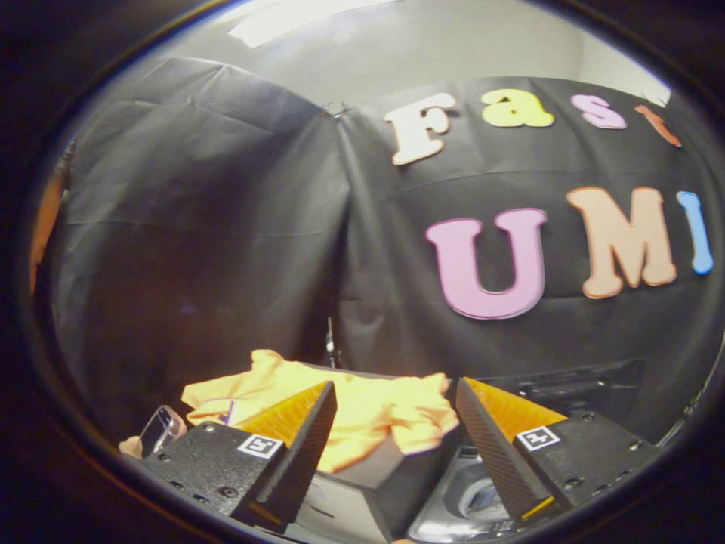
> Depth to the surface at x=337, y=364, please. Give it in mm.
about 757 millimetres
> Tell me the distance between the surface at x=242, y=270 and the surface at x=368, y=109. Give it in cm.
about 78.7 centimetres
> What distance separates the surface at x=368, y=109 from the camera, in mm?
about 755 millimetres
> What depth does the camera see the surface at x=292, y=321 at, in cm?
about 66.8 centimetres
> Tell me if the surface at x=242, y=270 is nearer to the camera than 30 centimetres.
no
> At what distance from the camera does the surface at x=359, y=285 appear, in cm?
about 73.5 centimetres
